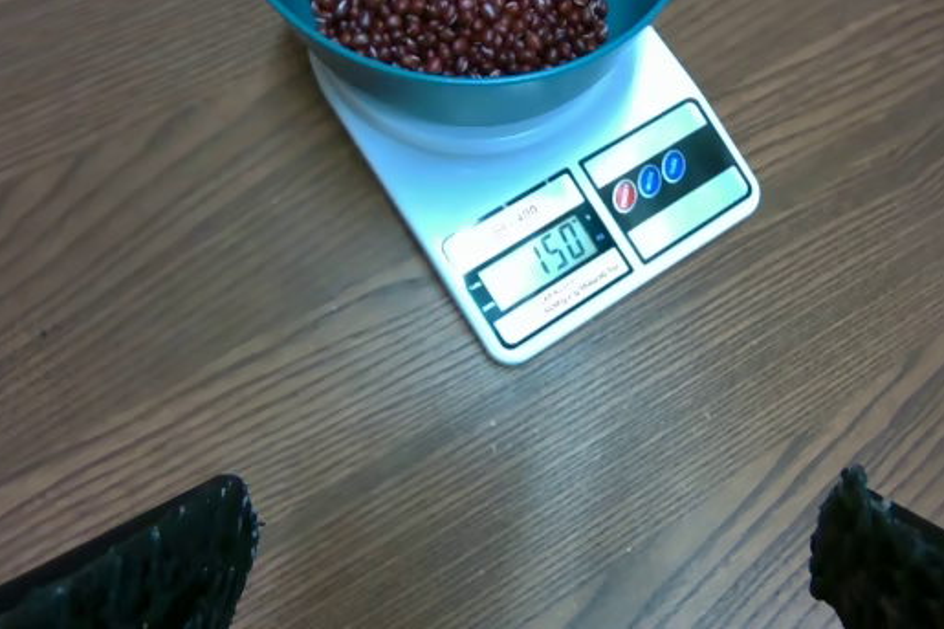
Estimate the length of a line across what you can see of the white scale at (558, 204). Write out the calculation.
Actual size: about 15.1 cm
Opposite edges: (405, 219), (670, 52)
Size in the image = sqrt((670 - 405)^2 + (219 - 52)^2) = 313 px
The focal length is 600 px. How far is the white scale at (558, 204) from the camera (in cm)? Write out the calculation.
Distance = focal length * actual size / size in the image = 600 * 15.1 / 313 = 28.9 cm
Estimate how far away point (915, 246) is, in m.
0.304
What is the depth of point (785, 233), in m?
0.298
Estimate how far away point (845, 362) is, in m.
0.287
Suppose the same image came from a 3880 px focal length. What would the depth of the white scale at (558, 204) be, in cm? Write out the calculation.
Distance = focal length * actual size / size in the image = 3880 * 15.1 / 313 = 187.2 cm
